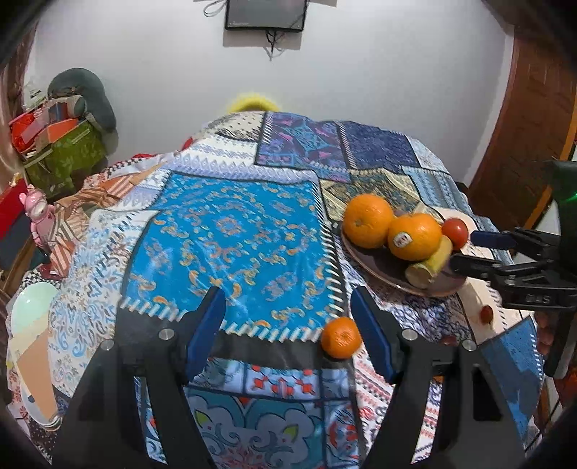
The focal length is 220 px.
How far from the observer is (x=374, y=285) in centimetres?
23.5

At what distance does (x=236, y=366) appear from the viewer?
0.149 meters

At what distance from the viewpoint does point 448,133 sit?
4.376 ft

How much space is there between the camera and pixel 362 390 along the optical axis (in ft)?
0.492

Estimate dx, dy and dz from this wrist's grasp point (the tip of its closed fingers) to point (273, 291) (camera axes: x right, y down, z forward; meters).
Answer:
(-0.016, 0.024, 0.088)

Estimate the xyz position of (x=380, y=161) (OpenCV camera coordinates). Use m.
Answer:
(0.211, -0.165, 0.468)

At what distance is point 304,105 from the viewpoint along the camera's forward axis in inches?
44.84

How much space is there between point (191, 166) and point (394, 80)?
1.374 meters

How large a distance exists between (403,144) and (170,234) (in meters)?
0.598

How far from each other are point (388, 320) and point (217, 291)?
3.18 inches

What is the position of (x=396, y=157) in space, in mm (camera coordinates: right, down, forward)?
(269, -188, 488)

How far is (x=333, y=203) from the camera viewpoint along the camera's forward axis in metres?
0.357

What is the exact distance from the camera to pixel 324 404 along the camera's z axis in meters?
0.139

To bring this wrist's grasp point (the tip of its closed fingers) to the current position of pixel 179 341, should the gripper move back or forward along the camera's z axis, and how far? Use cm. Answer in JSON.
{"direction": "back", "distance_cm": 6.3}

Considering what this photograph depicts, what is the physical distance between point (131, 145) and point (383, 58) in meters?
1.653

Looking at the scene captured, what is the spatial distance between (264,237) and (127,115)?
4.441 feet

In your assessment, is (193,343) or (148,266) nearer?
(193,343)

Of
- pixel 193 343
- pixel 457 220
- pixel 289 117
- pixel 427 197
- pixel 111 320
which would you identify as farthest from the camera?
pixel 289 117

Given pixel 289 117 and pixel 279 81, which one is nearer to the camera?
pixel 289 117

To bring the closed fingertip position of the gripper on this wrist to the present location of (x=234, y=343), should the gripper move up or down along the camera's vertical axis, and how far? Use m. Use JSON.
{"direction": "down", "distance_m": 0.060}

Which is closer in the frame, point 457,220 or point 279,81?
point 457,220

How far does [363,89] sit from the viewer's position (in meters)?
1.087

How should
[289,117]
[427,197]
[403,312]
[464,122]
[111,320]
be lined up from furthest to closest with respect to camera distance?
[464,122], [289,117], [427,197], [403,312], [111,320]

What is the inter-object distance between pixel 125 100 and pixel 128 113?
86 millimetres

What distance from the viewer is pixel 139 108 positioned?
0.925m

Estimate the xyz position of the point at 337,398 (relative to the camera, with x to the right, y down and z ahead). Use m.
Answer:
(0.040, 0.138, 0.144)

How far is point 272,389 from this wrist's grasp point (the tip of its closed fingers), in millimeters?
91
